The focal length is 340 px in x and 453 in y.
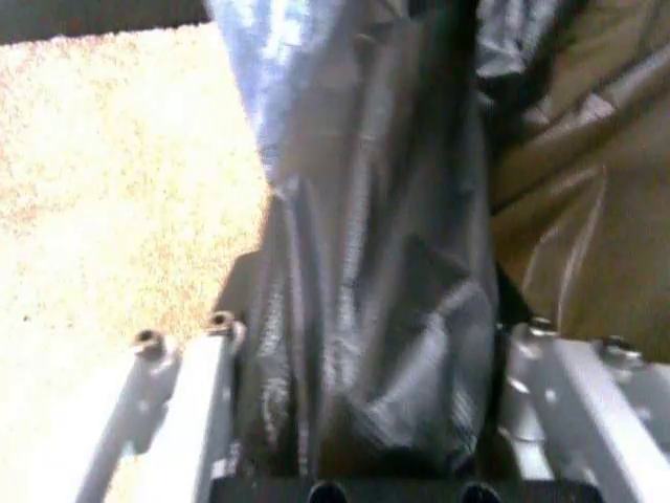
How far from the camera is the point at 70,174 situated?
12.12 inches

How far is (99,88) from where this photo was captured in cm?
32.6

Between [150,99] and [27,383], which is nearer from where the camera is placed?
[27,383]

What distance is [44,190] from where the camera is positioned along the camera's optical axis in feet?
0.992

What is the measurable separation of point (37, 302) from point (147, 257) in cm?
9.2

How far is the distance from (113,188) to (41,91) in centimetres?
9.4

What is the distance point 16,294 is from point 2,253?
0.100 ft

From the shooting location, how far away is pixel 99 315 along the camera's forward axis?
0.297m

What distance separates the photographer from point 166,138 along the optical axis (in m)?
0.341

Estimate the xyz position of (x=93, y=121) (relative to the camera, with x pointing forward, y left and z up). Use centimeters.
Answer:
(31.9, 23.1, 9.6)

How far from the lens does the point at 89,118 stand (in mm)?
318

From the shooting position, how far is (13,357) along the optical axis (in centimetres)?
28.3

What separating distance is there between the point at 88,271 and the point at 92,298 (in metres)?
0.018

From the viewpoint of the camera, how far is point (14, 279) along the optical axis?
290mm

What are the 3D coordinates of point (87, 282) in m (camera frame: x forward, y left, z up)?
(0.299, 0.222, -0.018)

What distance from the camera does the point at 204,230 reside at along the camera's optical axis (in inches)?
12.88

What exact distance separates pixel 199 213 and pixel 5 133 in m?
0.176

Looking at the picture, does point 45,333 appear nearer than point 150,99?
Yes

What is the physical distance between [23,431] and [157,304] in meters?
0.127

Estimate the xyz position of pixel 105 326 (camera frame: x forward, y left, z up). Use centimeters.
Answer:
(29.6, 20.3, -4.7)

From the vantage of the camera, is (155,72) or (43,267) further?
(155,72)
